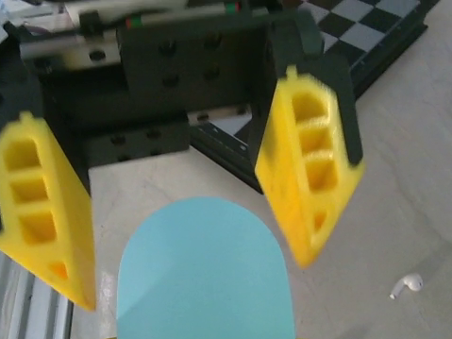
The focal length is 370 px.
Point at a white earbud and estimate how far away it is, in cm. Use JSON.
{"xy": [410, 280], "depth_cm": 34.2}
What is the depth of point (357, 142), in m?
0.123
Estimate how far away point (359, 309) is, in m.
0.343
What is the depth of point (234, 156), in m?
0.398
